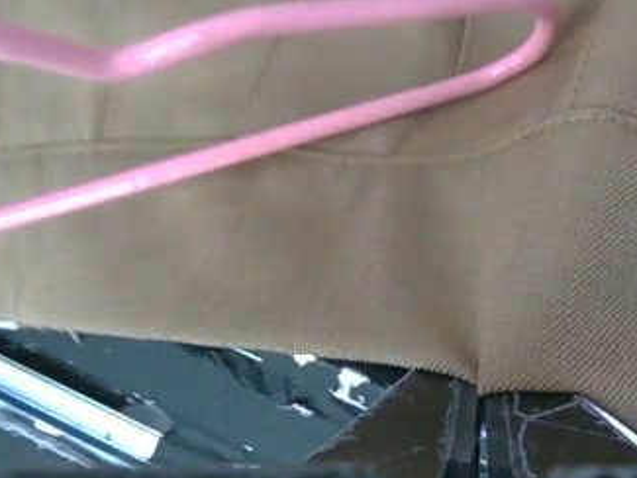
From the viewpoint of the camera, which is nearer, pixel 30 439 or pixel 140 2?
pixel 140 2

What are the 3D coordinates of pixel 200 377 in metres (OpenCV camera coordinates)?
(-0.034, 0.042, 0.271)

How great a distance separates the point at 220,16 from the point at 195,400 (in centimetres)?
11.9

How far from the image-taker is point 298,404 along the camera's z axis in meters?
0.26

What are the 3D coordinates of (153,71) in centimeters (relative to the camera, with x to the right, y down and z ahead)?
(-4.1, -4.3, 23.1)

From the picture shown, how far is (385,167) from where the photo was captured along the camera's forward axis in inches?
8.00

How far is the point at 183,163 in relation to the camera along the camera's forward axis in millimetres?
227

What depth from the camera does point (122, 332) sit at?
24.0 centimetres

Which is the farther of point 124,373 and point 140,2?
point 124,373

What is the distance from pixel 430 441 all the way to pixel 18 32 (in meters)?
0.19

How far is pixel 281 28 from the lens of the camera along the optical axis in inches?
8.47

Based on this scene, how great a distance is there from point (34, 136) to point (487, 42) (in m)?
0.13

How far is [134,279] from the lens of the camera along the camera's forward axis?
237mm

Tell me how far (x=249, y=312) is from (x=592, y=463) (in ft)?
0.48

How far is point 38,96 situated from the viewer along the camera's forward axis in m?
0.24

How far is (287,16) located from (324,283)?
0.07 m

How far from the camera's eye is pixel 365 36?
0.21 meters

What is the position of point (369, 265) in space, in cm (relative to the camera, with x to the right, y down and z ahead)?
(1.2, 0.6, 19.8)

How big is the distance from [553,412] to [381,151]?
121 mm

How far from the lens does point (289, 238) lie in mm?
213
